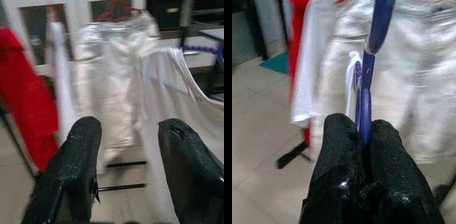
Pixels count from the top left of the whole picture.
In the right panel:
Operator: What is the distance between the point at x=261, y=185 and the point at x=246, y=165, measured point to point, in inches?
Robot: 5.2 inches
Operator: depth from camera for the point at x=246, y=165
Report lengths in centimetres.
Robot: 93.4 centimetres
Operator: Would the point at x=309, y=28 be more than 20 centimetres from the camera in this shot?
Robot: yes
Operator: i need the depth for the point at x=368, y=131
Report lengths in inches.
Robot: 3.2 inches
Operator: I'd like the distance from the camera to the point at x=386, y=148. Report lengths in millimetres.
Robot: 70 millimetres
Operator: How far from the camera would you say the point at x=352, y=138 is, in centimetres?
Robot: 7.4 centimetres
